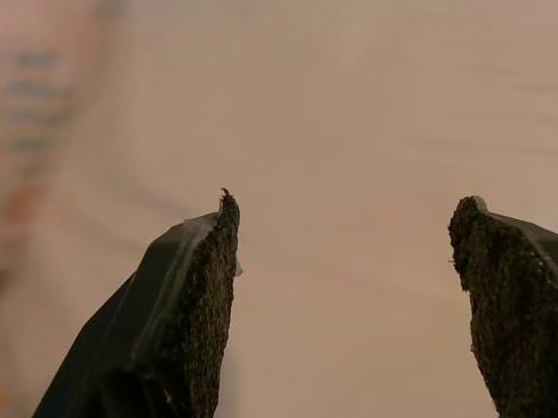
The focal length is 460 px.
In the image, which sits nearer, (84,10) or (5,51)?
(5,51)

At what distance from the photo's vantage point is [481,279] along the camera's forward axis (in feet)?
0.301

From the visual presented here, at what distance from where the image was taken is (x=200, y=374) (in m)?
0.076

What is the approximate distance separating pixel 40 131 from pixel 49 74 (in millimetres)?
47

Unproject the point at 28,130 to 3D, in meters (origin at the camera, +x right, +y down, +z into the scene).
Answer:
(-0.182, -0.057, 0.346)

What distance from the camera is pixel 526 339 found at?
0.240ft

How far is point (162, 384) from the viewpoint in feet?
0.205

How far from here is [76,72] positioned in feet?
1.349

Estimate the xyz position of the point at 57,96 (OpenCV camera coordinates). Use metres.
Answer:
(-0.180, -0.092, 0.386)

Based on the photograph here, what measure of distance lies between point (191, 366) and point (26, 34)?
0.367 meters

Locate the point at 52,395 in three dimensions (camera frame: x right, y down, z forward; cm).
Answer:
(-3.0, 2.4, 6.4)

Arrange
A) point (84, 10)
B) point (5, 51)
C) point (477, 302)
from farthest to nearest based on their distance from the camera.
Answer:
point (84, 10)
point (5, 51)
point (477, 302)

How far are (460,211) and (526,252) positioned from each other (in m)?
0.031

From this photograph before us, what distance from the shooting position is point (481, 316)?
91mm

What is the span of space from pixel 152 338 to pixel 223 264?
0.031 m

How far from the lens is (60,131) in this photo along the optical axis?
1.312 feet

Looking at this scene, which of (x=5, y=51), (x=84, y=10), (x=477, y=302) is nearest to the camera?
(x=477, y=302)

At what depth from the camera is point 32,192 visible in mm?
374

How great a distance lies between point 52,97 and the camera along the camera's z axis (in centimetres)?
37.7

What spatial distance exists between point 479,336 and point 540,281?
0.081 feet

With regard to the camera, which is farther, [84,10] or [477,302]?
[84,10]

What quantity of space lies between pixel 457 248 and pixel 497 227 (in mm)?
22
